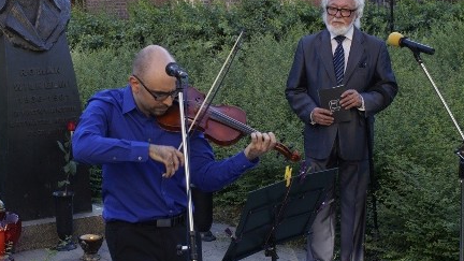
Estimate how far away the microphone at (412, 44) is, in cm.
666.4
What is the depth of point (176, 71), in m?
4.59
